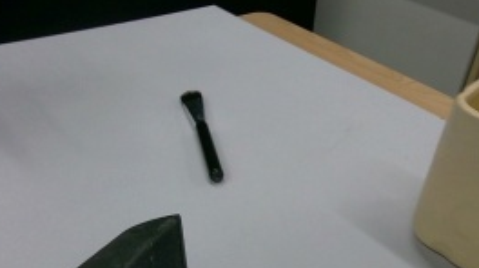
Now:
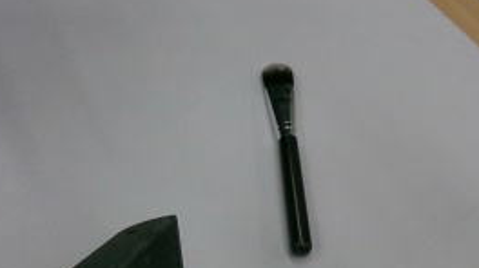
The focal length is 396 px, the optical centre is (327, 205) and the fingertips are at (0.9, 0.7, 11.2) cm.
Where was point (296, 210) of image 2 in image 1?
[210, 156]
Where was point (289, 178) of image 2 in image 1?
[205, 143]
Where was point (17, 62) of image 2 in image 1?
[5, 111]
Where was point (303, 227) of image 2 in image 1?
[216, 163]
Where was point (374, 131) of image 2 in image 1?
[263, 115]
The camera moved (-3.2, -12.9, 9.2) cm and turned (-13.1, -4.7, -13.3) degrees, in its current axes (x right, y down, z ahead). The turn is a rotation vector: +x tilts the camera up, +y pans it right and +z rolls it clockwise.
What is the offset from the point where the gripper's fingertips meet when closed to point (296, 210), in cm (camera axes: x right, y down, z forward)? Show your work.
Match in image 1: (210, 156)
Lens distortion: small
Corrected for the turn = (210, 156) rotated by (13.1, 4.7, 13.3) degrees = (264, 39)
Parallax in y = 39 - 210 = -171 px
Pixels from centre = 39 - 205 = -166 px
Depth = (focal length · move down - pixels from centre · move ahead) / parallax = (396 · (-12.9) - (-166) · 9.2) / (-171) = (-5108.4 - (-1527.2)) / (-171) = -3581.2 / (-171) = 20.9 cm
Right of the camera = (x - centre x) · depth / focal length = (296 - 327) · 20.9 / 396 = -1.6 cm
Down from the camera = (y - centre y) · depth / focal length = (210 - 205) · 20.9 / 396 = 0.3 cm
Offset = (right, down, depth) - fingertips = (-1.6, 0.3, 20.9) - (0.9, 0.7, 11.2) = (-2.5, -0.4, 9.7) cm
Between the fingers? no
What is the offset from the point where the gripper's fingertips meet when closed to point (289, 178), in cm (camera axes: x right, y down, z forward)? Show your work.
Match in image 1: (205, 143)
Lens distortion: small
Corrected for the turn = (205, 143) rotated by (13.1, 4.7, 13.3) degrees = (261, 23)
Parallax in y = 23 - 178 = -155 px
Pixels from centre = 23 - 205 = -182 px
Depth = (focal length · move down - pixels from centre · move ahead) / parallax = (396 · (-12.9) - (-182) · 9.2) / (-155) = (-5108.4 - (-1674.4)) / (-155) = -3434 / (-155) = 22.2 cm
Right of the camera = (x - centre x) · depth / focal length = (289 - 327) · 22.2 / 396 = -2.1 cm
Down from the camera = (y - centre y) · depth / focal length = (178 - 205) · 22.2 / 396 = -1.5 cm
Offset = (right, down, depth) - fingertips = (-2.1, -1.5, 22.2) - (0.9, 0.7, 11.2) = (-3.0, -2.2, 11.0) cm
Between the fingers? no
